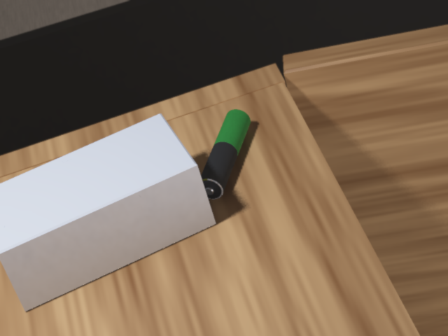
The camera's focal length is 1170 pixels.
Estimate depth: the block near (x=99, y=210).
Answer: about 418 millimeters
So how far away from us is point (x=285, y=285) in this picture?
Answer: about 410 millimeters
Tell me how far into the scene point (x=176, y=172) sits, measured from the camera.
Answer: about 423 millimeters
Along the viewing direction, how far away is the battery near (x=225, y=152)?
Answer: about 460 millimeters
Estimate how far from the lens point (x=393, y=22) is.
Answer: about 1501 millimeters
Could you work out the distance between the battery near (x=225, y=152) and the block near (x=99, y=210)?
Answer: about 65 millimeters
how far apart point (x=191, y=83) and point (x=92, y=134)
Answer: about 995 millimeters
